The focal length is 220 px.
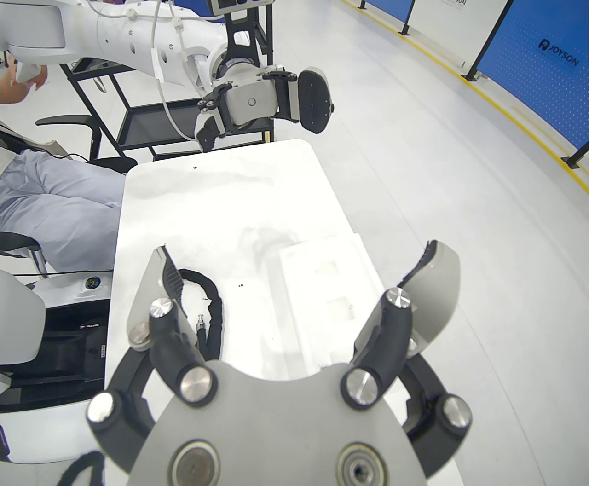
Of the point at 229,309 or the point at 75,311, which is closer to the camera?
the point at 229,309

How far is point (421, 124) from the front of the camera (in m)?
1.86

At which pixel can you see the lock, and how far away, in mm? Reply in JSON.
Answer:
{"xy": [212, 308], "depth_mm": 471}

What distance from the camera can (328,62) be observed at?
7.836 ft

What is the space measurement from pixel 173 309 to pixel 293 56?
10.322ft

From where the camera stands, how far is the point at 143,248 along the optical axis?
0.54 meters

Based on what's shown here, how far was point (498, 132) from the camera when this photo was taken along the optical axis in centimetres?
185.4

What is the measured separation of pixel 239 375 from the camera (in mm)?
63

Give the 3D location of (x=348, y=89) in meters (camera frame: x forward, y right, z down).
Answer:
(2.106, 0.601, -1.432)

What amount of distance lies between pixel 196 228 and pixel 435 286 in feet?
1.90

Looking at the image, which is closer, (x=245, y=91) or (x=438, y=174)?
(x=245, y=91)

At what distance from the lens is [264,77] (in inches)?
9.28

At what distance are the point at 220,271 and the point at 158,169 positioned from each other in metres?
0.41

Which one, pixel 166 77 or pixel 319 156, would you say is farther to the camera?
pixel 319 156

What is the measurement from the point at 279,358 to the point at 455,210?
1527 mm

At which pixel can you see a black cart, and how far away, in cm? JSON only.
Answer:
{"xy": [138, 124], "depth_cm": 111.1}

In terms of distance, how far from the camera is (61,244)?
1.971 feet

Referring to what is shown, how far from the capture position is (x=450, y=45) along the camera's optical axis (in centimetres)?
253.2

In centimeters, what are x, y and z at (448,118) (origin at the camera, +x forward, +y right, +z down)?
(192.8, 150.4, -107.9)
